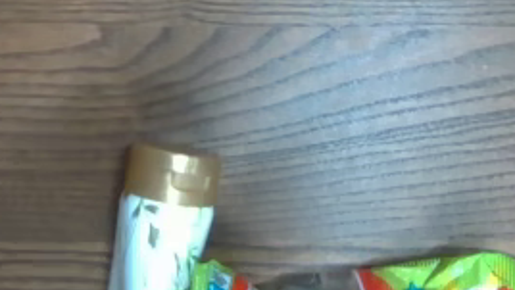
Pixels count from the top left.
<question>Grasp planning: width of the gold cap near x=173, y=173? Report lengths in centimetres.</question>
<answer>Roughly 2.7 cm.</answer>
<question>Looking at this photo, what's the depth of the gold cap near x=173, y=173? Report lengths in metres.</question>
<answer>0.303 m from the camera.</answer>
